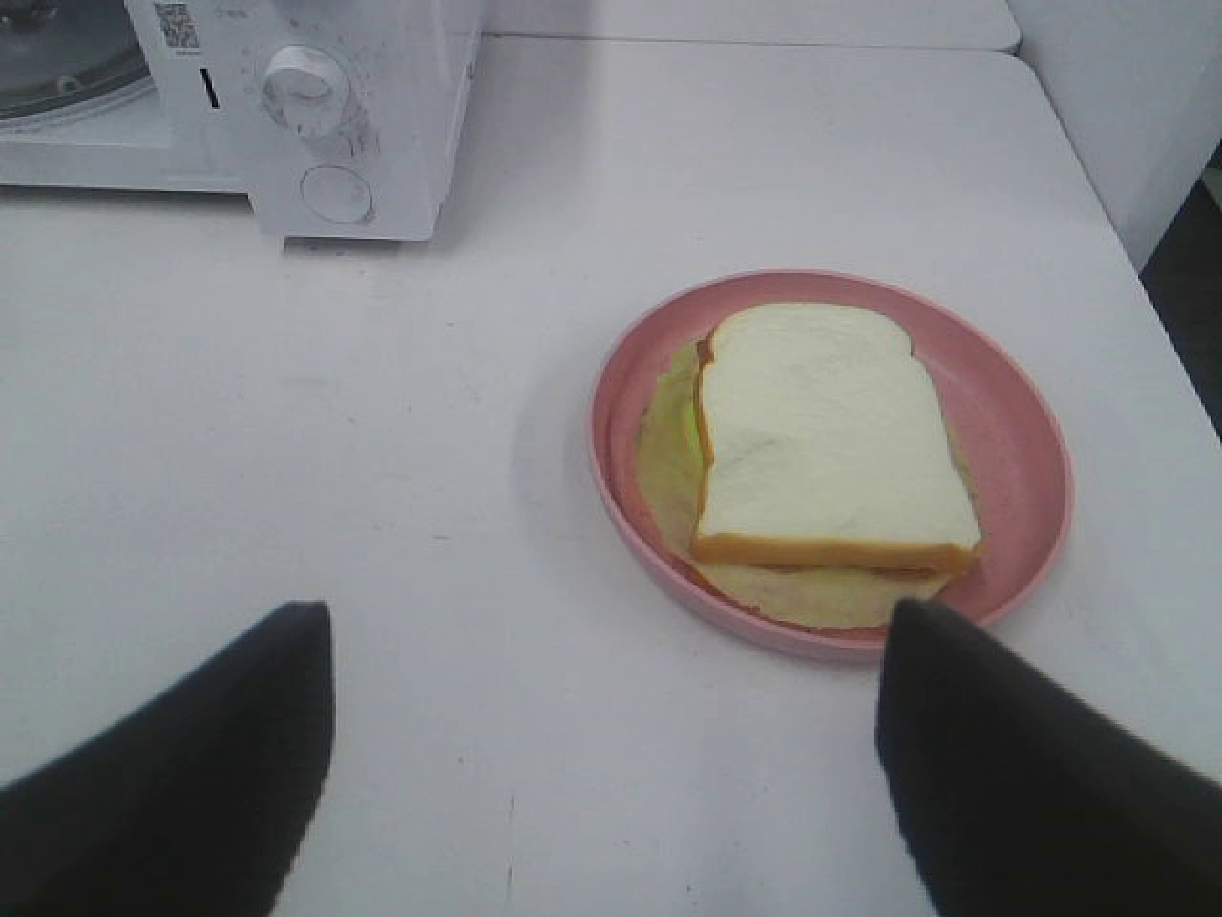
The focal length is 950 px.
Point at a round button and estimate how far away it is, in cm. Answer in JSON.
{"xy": [337, 195], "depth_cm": 49.6}
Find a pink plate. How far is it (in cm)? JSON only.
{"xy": [1003, 425], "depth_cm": 45.2}
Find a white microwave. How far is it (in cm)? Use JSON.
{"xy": [319, 109], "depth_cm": 43.8}
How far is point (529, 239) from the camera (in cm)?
54.9
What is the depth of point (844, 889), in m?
0.334
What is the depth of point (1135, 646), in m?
0.397
